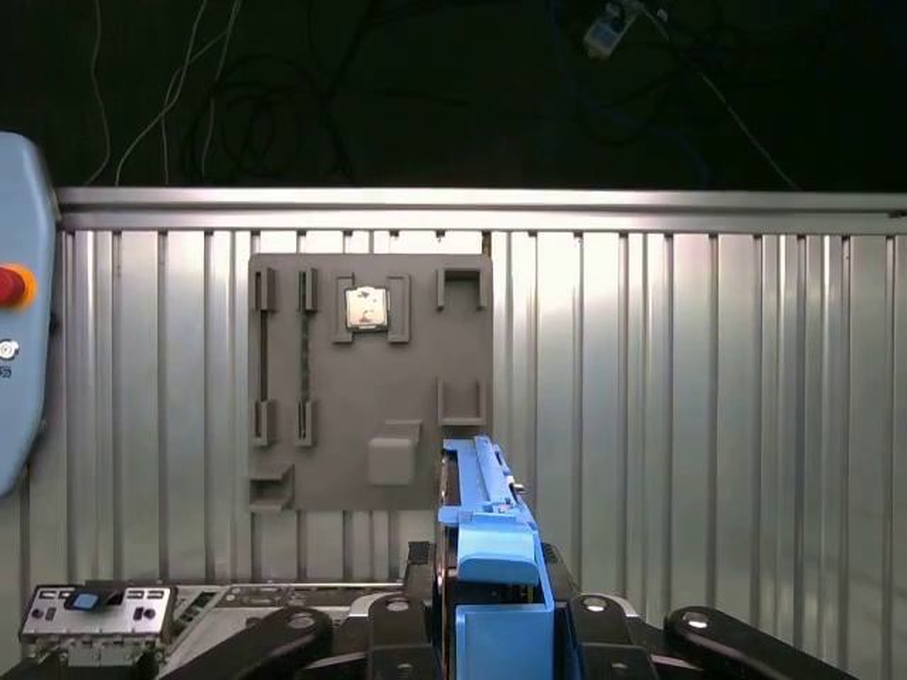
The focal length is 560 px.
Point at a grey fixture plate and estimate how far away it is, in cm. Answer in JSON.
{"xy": [369, 381], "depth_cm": 47.4}
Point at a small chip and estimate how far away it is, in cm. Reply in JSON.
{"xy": [366, 306], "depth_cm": 46.2}
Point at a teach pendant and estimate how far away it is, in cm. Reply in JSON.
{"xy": [13, 312], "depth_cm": 44.1}
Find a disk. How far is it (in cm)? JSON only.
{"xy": [489, 546], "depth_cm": 12.4}
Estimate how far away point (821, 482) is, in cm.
49.2
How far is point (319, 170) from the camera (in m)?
1.305
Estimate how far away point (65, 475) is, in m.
0.477
